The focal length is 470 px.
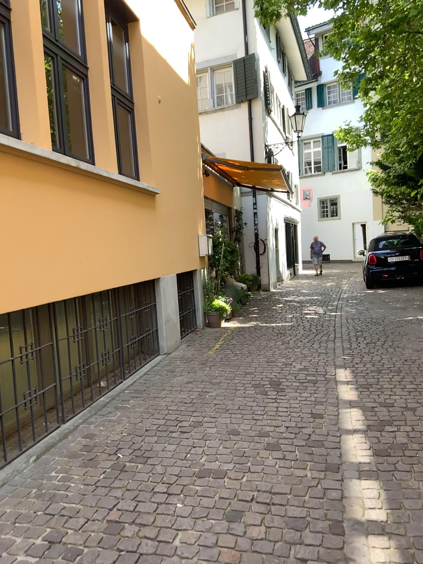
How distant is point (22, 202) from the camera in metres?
3.09

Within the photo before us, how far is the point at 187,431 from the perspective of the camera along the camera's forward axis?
3430 mm

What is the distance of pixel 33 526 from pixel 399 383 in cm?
324

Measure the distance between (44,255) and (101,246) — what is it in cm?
97

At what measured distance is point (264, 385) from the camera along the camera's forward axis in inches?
175

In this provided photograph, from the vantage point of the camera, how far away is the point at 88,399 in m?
4.14

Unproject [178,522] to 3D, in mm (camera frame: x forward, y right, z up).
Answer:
(2334, -169, -1203)

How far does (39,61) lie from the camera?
3.37 m

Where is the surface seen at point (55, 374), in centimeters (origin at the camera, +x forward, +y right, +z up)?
(360, -121, -72)

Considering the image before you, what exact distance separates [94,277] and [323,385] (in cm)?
230

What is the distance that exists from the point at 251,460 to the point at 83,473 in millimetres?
1035

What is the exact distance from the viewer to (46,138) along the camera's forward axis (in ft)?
11.3

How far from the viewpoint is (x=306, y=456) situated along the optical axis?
2986 millimetres

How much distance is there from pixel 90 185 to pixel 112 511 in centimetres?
266

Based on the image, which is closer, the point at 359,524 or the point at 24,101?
the point at 359,524

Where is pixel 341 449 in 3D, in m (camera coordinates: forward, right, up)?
(3.05, 0.84, -1.10)

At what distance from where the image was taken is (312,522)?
2.30 meters

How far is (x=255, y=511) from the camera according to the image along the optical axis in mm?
2408

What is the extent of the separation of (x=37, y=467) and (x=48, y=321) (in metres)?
1.02
